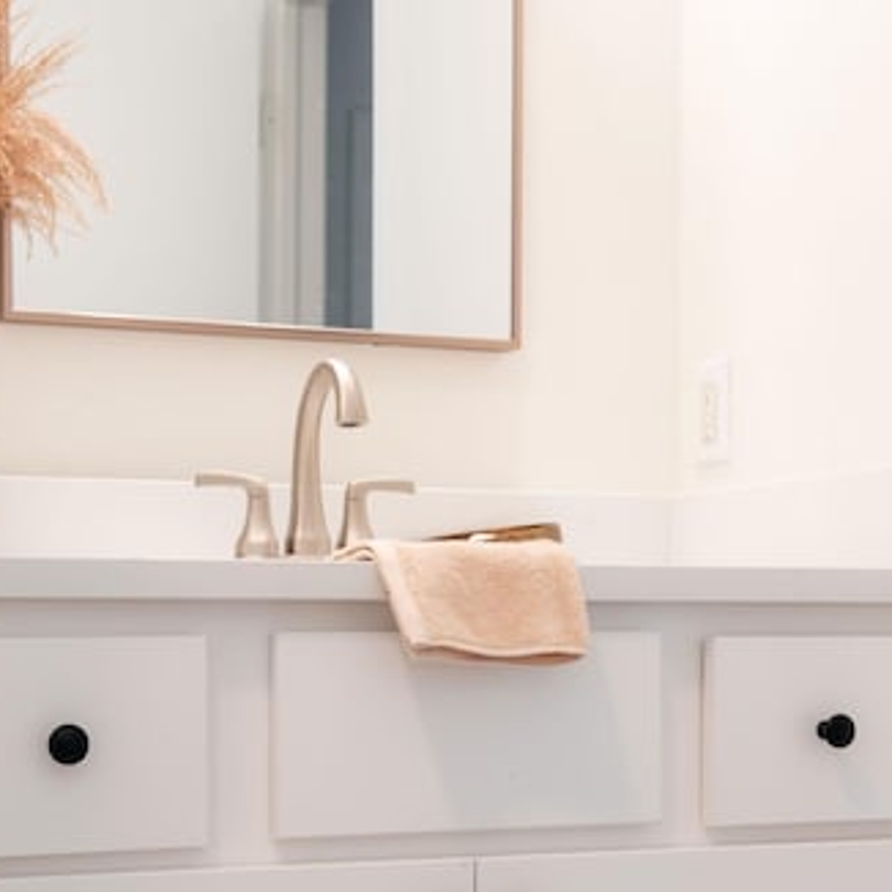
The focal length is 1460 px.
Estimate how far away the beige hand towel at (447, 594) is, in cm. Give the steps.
Edge pixels: (334, 556), (574, 558)
Real span ≈ 18.6 cm
Span in pixels = √((574 − 334)² + (558 − 556)²) = 240 px
Distance from the camera = focal length × real span / span in pixels = 1460 × 18.6 / 240 = 113.2 cm
